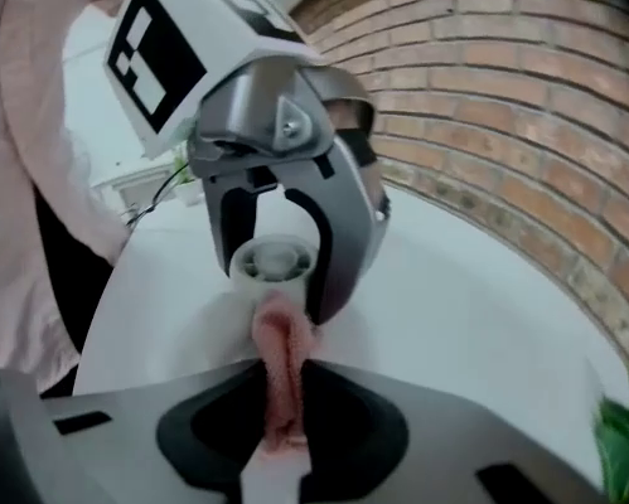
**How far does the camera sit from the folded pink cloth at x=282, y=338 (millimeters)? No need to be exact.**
about 83 millimetres

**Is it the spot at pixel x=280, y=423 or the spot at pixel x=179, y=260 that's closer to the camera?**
the spot at pixel x=280, y=423

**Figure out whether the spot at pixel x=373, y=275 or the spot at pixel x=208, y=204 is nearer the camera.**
the spot at pixel x=208, y=204

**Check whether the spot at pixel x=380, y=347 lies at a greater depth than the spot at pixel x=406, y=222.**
no

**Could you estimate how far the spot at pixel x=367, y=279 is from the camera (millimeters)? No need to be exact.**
about 187 millimetres

